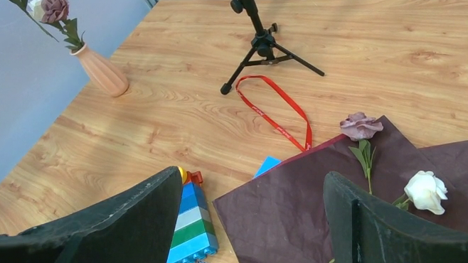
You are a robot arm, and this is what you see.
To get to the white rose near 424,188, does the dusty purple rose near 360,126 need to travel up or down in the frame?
down

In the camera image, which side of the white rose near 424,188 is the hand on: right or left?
left

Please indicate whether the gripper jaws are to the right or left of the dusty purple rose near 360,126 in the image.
left

